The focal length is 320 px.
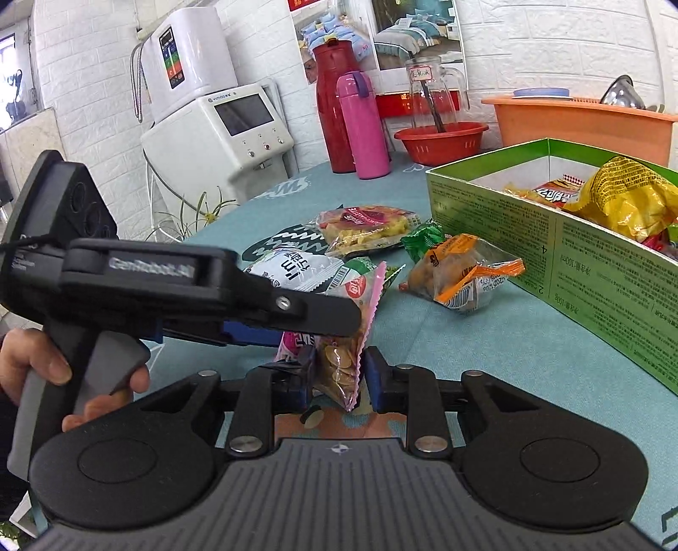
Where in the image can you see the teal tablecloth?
[466,365]

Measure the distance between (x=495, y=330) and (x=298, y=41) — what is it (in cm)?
79.6

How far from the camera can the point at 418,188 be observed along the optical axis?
442mm

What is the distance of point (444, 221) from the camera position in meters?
0.269

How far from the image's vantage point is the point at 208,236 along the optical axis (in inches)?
20.00

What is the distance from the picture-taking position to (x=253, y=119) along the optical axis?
725 millimetres

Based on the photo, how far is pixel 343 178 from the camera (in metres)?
0.604

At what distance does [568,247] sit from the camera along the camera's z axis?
0.495 feet

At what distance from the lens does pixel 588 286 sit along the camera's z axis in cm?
14.4

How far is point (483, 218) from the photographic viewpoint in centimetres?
21.6

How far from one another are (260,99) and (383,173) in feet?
1.532

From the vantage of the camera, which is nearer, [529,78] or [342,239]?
[342,239]

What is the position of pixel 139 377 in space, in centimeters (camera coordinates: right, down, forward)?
(-9.9, 4.9, 12.5)

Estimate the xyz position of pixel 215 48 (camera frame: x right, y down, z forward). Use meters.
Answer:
(-0.342, -0.612, 0.633)

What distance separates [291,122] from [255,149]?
6.43 inches

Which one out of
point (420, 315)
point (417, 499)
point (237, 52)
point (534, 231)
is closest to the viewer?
point (417, 499)

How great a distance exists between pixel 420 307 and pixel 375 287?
0.334ft

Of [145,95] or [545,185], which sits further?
[145,95]
